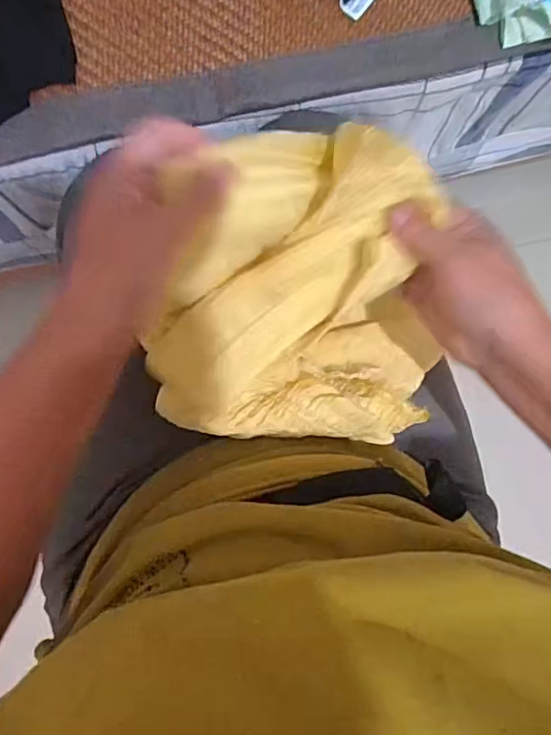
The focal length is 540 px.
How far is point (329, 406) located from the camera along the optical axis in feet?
1.204

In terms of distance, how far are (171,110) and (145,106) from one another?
24 mm

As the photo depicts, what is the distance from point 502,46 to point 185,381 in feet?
1.453

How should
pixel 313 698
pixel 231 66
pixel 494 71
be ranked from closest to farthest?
pixel 313 698 < pixel 231 66 < pixel 494 71

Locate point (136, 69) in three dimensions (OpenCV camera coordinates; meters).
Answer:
(-0.124, -0.267, 0.487)

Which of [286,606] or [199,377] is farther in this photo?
[199,377]

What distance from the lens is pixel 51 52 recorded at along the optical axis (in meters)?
0.473

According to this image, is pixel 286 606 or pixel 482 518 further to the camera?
pixel 482 518

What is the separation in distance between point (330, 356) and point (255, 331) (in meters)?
0.089

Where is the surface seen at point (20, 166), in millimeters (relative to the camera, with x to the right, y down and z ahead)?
(-234, -185, 499)

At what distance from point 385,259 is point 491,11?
1.097ft

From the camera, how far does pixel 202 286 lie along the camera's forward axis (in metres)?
0.354

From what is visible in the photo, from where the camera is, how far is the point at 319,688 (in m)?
0.180

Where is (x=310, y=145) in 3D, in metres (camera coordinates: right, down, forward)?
(0.024, -0.151, 0.371)

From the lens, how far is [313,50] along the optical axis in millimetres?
499

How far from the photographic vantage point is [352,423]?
1.208 ft

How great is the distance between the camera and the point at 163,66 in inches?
19.31

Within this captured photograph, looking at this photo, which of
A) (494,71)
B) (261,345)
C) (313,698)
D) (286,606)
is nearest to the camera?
(313,698)

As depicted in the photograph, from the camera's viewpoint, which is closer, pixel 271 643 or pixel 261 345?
pixel 271 643

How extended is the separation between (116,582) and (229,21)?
475 millimetres

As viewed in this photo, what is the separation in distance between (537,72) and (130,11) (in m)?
0.410

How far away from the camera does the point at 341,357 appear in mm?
418

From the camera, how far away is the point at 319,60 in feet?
1.652
